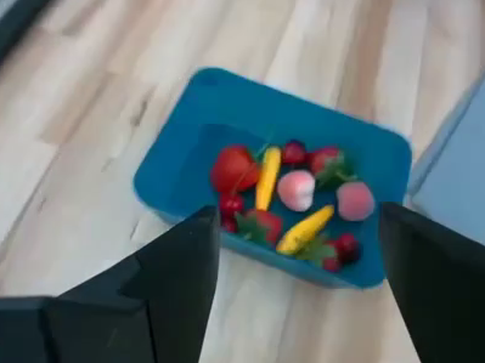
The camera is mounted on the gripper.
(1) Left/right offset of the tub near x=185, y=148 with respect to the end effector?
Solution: 8 cm left.
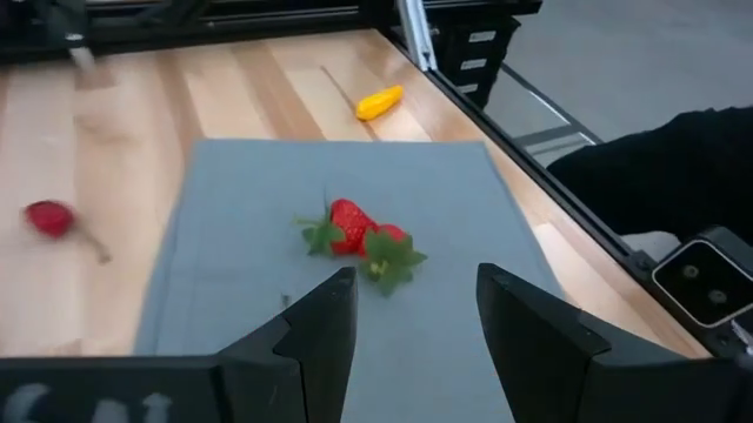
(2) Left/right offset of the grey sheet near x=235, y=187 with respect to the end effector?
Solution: 11 cm left.
